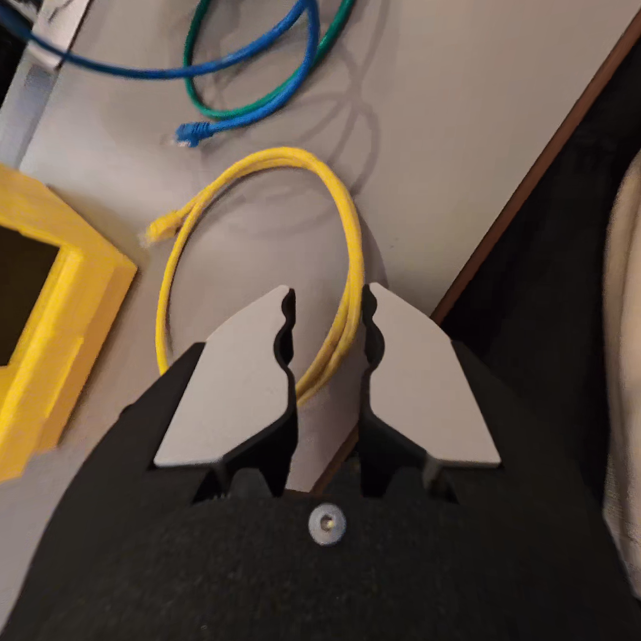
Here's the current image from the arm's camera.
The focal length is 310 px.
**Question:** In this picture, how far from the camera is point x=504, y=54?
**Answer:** 13.9cm.

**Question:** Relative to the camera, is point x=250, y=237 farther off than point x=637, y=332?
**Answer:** Yes.

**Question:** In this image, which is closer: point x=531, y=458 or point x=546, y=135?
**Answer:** Point x=531, y=458.

